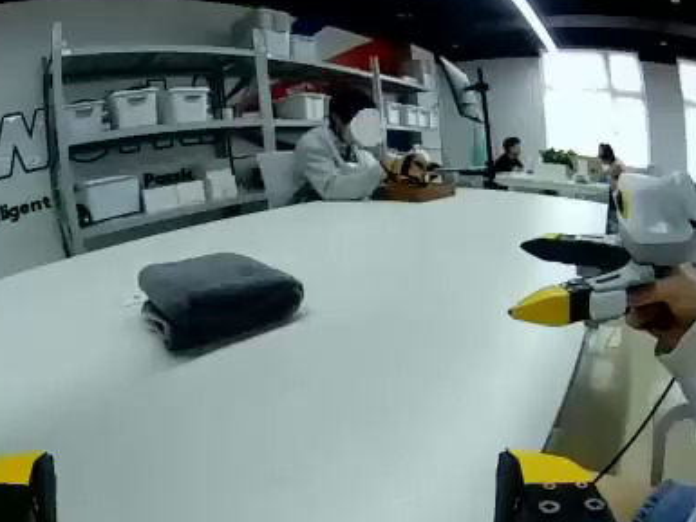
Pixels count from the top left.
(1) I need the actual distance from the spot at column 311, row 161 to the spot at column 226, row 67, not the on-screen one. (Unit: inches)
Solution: ~68.4 inches
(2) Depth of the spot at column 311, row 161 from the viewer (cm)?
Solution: ~175.5 centimetres
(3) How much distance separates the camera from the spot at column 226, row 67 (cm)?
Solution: ~278.9 centimetres
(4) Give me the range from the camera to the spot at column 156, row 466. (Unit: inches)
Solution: ~8.7 inches
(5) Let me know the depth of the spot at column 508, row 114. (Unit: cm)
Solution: ~587.4 centimetres
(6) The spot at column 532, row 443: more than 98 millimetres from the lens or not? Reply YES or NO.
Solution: YES
